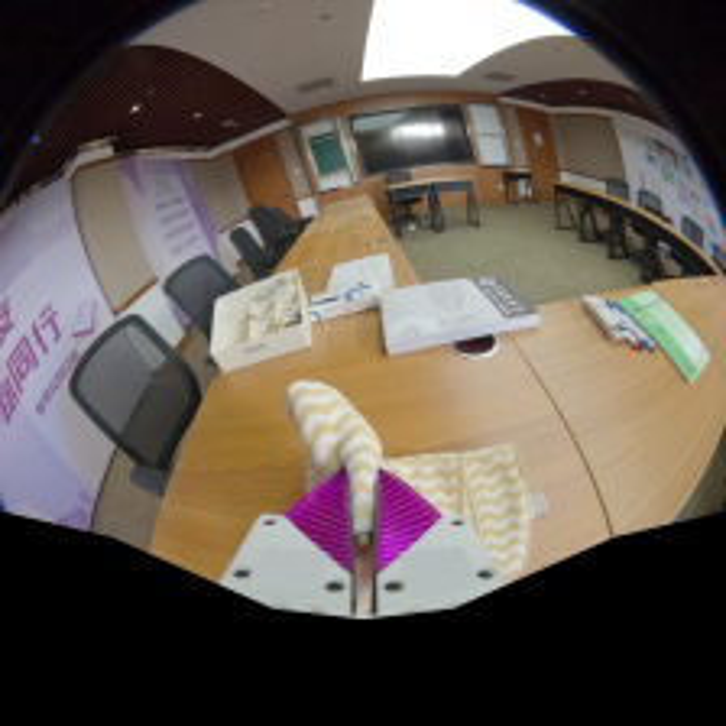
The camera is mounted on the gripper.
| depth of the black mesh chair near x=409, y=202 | 3870 mm |
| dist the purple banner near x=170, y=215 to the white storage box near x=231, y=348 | 3681 mm |
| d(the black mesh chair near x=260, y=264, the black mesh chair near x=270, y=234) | 670 mm |
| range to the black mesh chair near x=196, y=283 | 1224 mm |
